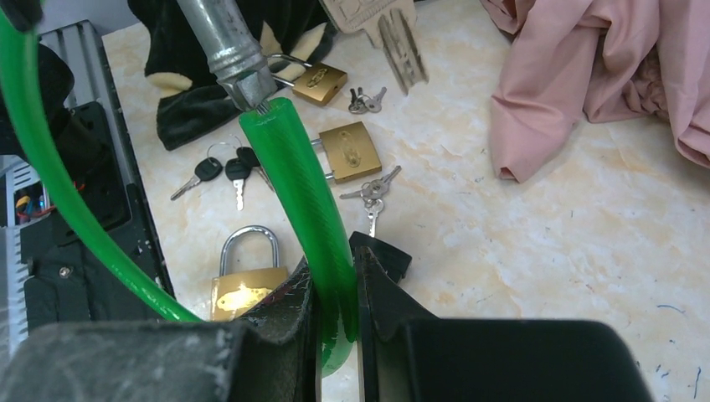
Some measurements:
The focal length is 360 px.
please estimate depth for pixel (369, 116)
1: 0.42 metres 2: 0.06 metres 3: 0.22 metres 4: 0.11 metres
1
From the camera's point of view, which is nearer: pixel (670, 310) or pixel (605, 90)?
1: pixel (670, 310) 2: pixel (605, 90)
1
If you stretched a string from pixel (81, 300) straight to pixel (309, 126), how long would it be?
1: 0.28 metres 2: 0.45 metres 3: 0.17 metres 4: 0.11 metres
1
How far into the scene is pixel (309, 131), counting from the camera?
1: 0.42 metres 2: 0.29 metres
1
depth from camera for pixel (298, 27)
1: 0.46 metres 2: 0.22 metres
1
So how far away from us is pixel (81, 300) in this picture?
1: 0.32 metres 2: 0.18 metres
1
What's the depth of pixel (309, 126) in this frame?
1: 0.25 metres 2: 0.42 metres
2
